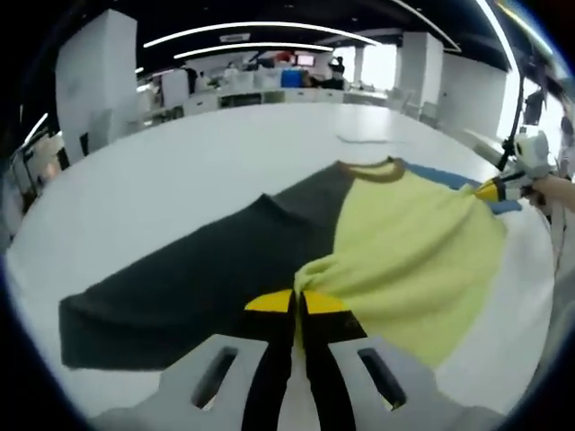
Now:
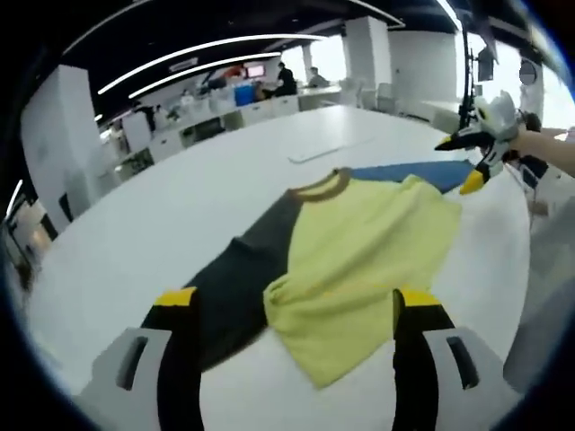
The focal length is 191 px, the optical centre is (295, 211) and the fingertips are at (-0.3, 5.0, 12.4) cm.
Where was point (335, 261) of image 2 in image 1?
[394, 251]
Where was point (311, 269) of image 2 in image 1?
[362, 255]
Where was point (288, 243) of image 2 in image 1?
[336, 218]
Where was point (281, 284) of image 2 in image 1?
[324, 266]
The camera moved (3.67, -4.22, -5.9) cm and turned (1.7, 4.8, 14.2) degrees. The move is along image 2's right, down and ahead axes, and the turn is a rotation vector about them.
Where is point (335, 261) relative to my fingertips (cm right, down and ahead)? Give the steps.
Match in image 1: (394, 251)
Lens distortion: too large to triangulate
Depth by eye ≈ 22.3 cm
Right of the camera ≈ 4.9 cm
Down from the camera ≈ 6.2 cm
From the fingertips = (right, down, depth) - fingertips = (4.9, 6.2, 22.3) - (-0.3, 5.0, 12.4) = (5.2, 1.2, 9.9) cm
Is that point where the fingertips would close? no
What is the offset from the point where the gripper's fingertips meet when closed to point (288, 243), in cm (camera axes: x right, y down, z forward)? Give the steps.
Match in image 1: (336, 218)
Lens distortion: small
Without the rotation = (336, 218) rotated by (-1.7, -4.8, -14.2) degrees = (321, 215)
Disparity in x = 321 - 288 = 33 px
Pixels from centre = 321 - 295 = 26 px
Depth = (focal length · move right - pixels from centre · move ahead) / disparity = (191 · 3.67 - 26 · (-5.9)) / 33 = (700.97 - (-153.4)) / 33 = 854.37 / 33 = 25.9 cm
Right of the camera ≈ -0.9 cm
Down from the camera ≈ 4.5 cm
From the fingertips = (right, down, depth) - fingertips = (-0.9, 4.5, 25.9) - (-0.3, 5.0, 12.4) = (-0.6, -0.5, 13.5) cm
Is that point where the fingertips would close? no
